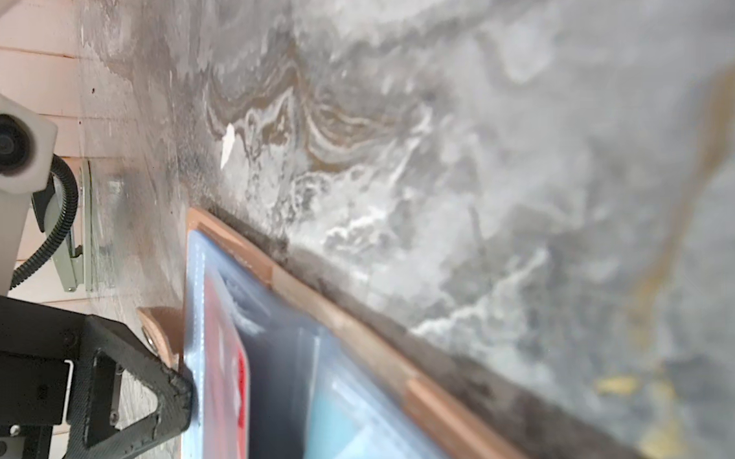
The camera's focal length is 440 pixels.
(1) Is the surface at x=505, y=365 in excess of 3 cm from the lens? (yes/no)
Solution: yes
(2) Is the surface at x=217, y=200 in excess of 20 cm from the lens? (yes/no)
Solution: no
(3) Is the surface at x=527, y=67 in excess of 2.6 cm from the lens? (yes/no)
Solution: yes
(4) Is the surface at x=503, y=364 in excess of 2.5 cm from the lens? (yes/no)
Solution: yes
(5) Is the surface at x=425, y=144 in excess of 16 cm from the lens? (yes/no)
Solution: no
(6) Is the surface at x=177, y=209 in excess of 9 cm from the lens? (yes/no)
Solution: yes
